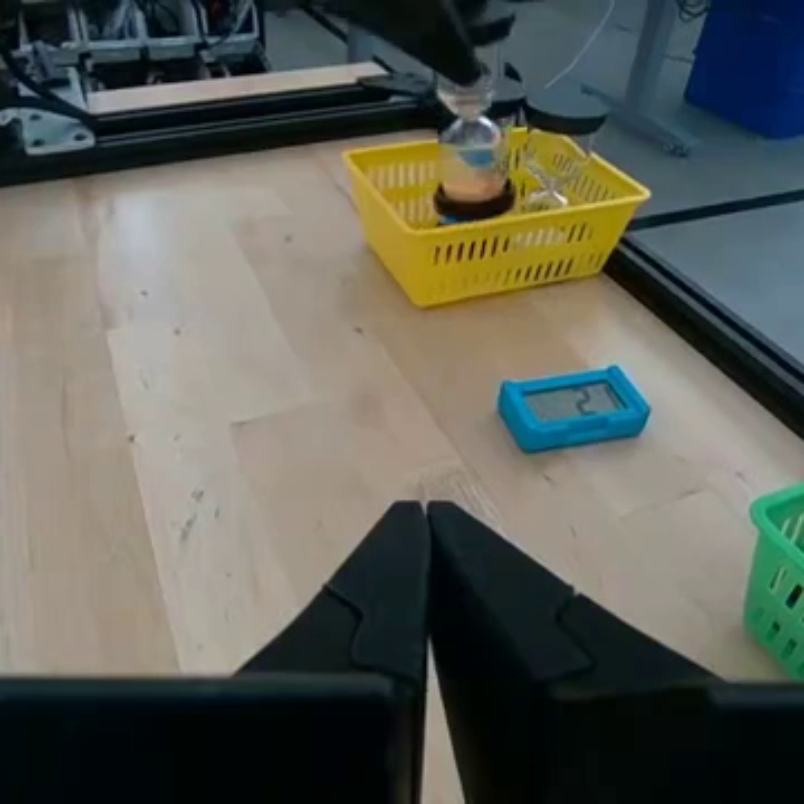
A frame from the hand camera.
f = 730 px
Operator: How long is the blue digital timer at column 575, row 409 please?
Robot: 66 mm
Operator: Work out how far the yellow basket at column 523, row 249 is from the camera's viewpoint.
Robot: 408 mm
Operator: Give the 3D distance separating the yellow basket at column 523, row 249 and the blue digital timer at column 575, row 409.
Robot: 112 mm
